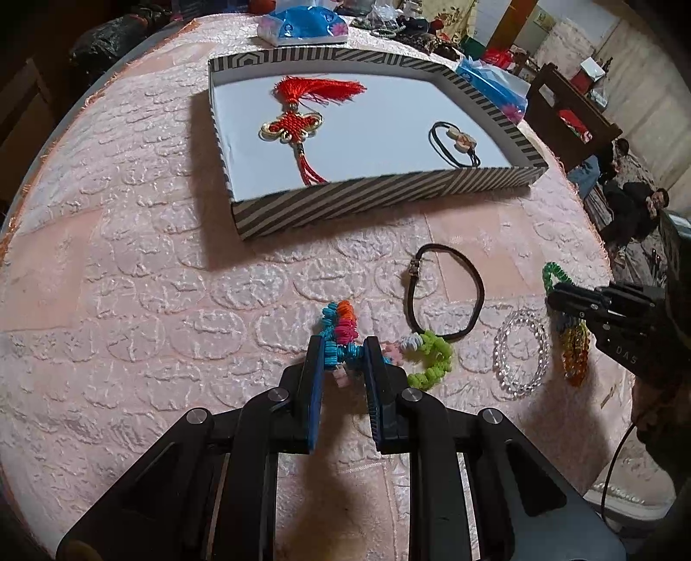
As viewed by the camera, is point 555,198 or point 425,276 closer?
point 425,276

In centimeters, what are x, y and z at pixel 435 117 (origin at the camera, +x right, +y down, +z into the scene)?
(11.0, -19.4, 25.4)

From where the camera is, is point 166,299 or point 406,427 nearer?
point 406,427

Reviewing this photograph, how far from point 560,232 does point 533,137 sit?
0.244 m

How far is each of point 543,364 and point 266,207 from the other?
0.744ft

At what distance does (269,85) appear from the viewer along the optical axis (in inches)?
8.63

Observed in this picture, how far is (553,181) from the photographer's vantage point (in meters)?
0.284

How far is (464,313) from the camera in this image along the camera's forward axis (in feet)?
0.531

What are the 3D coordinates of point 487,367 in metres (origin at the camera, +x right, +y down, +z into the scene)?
(0.096, 0.056, 0.150)

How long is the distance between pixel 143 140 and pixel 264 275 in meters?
0.191

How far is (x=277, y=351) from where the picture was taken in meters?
0.131

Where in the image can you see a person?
(626, 207)

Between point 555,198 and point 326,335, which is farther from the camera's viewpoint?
point 555,198

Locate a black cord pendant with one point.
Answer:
[457, 143]

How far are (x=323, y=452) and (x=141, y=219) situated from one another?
184 millimetres

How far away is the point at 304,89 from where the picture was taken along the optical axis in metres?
0.215

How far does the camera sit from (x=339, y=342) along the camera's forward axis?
11.5 centimetres

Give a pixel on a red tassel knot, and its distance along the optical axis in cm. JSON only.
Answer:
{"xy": [298, 123], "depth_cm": 18.8}

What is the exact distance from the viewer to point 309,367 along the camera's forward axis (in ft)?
0.303

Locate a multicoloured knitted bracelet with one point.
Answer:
[341,322]

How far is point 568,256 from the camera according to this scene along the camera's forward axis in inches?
8.72
